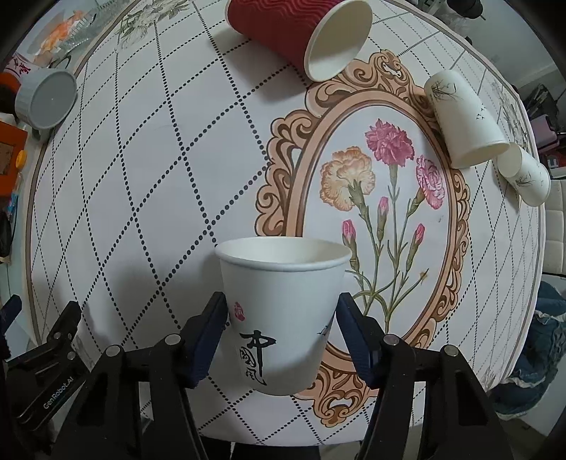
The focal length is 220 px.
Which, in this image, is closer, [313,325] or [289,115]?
[313,325]

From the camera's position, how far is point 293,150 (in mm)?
156

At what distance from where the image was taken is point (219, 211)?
0.154 meters

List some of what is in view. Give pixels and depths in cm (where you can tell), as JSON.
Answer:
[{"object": "round patterned tablecloth", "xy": [148, 197], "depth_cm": 15.0}, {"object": "red ribbed paper cup", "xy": [283, 25]}]

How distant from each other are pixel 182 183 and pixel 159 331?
124 millimetres

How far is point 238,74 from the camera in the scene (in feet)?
0.492

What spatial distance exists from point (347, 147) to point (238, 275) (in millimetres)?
132

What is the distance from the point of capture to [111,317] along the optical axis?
0.150 meters

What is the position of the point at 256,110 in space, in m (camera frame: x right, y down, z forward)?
(-0.020, -0.104, 0.153)

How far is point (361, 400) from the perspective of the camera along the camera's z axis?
16.7cm

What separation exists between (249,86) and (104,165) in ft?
0.497

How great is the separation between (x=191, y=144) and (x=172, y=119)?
1.41 inches

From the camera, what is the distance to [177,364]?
0.199 feet

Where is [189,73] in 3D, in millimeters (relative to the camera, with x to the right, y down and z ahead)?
(-86, -157, 147)

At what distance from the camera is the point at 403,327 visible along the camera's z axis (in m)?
0.167

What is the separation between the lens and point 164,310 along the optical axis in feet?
0.503

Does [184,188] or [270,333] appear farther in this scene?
[184,188]
